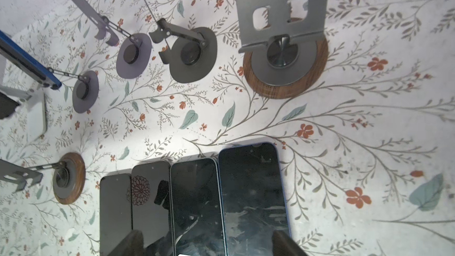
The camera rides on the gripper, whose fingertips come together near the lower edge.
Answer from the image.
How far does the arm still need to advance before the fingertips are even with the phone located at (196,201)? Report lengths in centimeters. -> That'd be 10.9 centimeters.
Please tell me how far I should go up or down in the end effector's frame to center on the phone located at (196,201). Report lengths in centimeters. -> Move 7.8 centimeters down.
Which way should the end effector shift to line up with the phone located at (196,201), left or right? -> I'm going with left.
